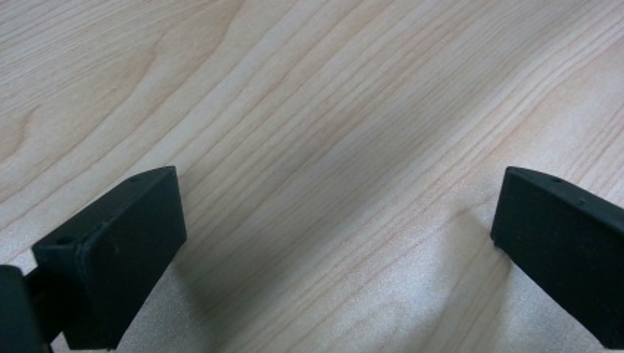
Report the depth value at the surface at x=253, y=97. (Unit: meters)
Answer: Its depth is about 0.134 m.
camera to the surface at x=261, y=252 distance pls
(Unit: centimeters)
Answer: Roughly 11.0 cm.
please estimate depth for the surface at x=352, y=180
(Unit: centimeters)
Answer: I'd estimate 12.1 cm.
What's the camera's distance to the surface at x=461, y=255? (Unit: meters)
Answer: Approximately 0.110 m.
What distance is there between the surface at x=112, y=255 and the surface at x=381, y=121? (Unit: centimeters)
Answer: approx 10.3 cm
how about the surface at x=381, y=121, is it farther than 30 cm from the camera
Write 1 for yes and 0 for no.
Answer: 0
